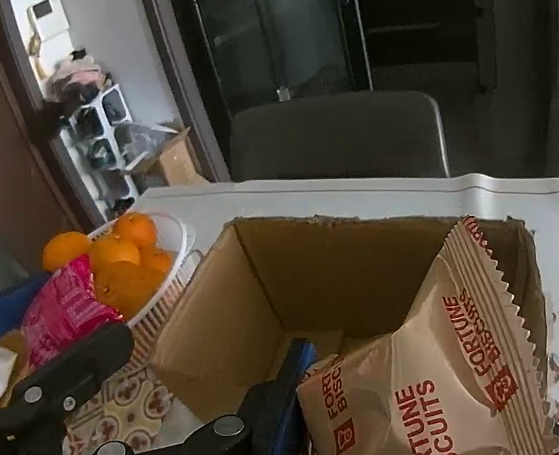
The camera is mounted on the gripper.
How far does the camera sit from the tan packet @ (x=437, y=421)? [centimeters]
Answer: That's 6.3 cm.
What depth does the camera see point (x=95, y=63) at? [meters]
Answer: About 1.733 m from the camera.
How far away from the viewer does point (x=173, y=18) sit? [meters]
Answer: I'd estimate 1.529 m.
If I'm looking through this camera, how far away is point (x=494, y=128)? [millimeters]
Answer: It's about 1466 mm away.
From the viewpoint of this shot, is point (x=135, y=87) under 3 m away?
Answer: Yes
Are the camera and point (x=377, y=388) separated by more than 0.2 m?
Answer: No
